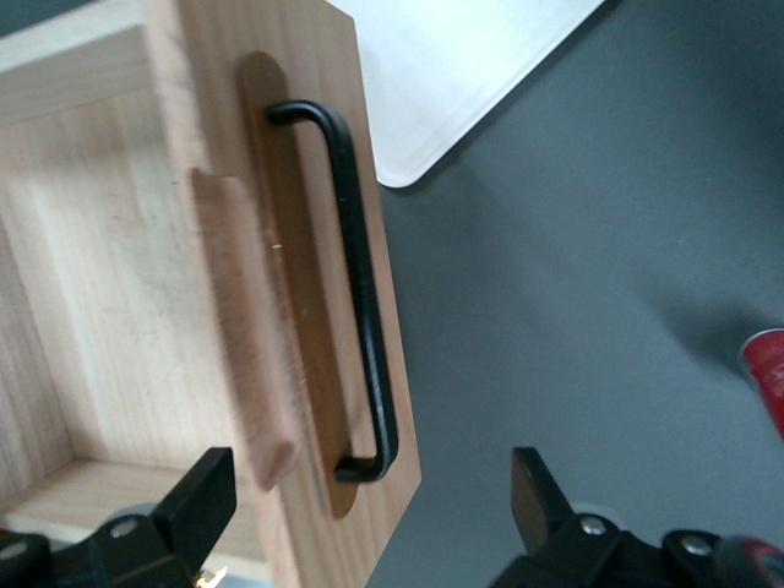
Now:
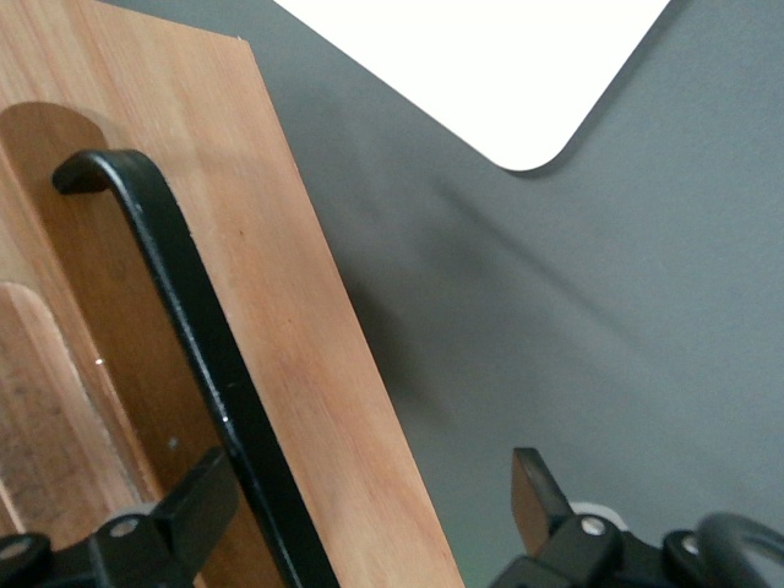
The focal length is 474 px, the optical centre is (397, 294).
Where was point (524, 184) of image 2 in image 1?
[388, 203]
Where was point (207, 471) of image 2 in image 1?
on the gripper
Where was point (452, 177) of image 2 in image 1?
hidden
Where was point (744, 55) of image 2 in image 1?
[531, 159]
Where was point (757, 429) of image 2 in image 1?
[501, 402]
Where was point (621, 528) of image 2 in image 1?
on the gripper
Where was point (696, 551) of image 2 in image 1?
on the gripper
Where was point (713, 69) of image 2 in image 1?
[514, 161]
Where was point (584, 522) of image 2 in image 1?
on the gripper
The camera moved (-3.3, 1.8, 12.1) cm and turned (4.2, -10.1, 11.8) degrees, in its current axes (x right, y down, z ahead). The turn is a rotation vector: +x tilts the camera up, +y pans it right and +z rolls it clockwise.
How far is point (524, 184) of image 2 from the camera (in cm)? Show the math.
Match in image 1: (388, 203)
Lens distortion: small
Without the rotation = (388, 203) rotated by (-4.2, 10.1, -11.8) degrees = (456, 233)
Shift in x = 456 - 524 = -68 px
Pixels from centre = 456 - 397 = 59 px
Depth = (focal length · move right - pixels from centre · move ahead) / shift = (474 · (-3.3) - 59 · 12.1) / (-68) = (-1564.2 - 713.9) / (-68) = -2278.1 / (-68) = 33.5 cm
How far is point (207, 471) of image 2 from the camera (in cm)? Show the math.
Match in image 1: it moves with the camera, so can't triangulate
Estimated depth ≈ 12.3 cm
